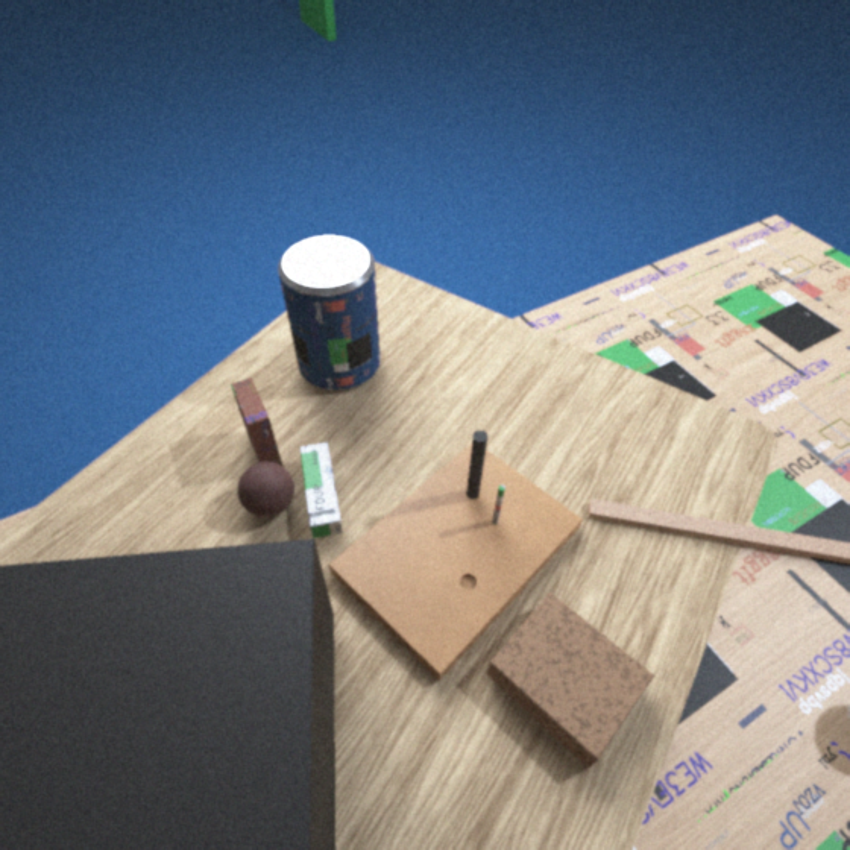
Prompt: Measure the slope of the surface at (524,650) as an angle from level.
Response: 0°

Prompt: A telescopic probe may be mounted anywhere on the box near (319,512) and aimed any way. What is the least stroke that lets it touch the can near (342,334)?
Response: 2.7 inches

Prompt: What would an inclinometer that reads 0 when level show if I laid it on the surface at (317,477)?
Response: 0°

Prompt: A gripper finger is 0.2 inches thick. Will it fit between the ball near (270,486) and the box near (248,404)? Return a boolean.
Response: true

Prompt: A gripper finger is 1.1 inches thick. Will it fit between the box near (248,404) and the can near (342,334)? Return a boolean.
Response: true

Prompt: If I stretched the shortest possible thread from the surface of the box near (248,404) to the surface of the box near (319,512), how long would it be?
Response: 0.6 inches

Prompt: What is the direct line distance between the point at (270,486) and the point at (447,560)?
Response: 5.2 inches

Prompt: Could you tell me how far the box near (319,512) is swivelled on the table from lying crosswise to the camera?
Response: 77°

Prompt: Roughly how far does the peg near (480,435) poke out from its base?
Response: 2.7 inches

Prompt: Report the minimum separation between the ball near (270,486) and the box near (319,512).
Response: 0.3 inches

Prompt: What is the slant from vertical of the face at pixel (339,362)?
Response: 0°

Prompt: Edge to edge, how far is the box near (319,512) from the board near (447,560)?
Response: 0.7 inches

